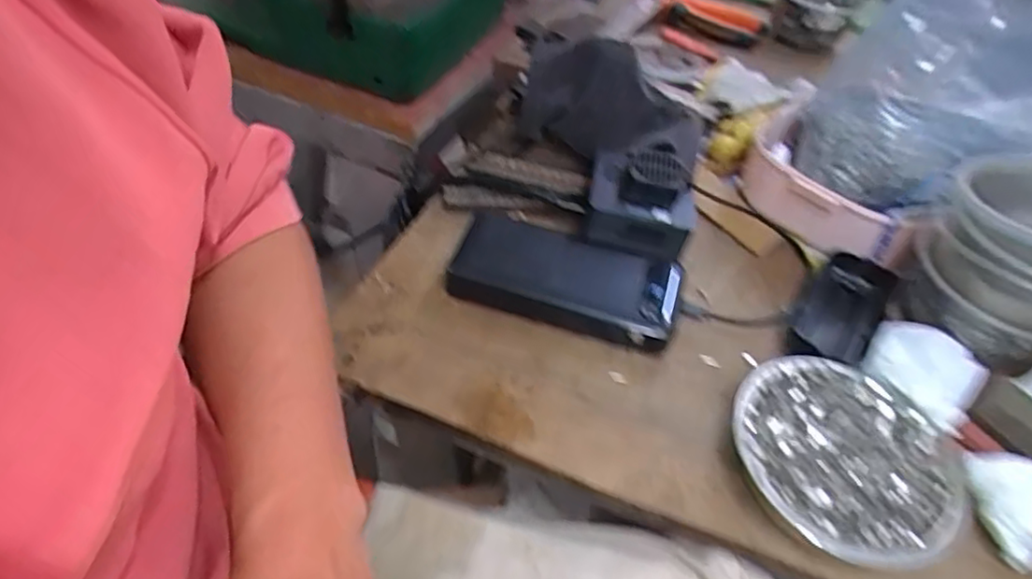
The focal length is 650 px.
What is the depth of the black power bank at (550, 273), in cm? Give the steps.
Edges: (457, 249), (679, 311)
True size ~ 15.9 cm
Size in pixels = sqrt((679 - 457)**2 + (311 - 249)**2) = 230 px
Depth = focal length * true size / size in pixels = 650 * 15.9 / 230 = 44.9 cm
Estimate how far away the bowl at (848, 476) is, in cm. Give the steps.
Edges: (737, 455), (961, 455)
True size ~ 12.8 cm
Size in pixels = 961 - 737 = 224 px
Depth = focal length * true size / size in pixels = 650 * 12.8 / 224 = 37.1 cm
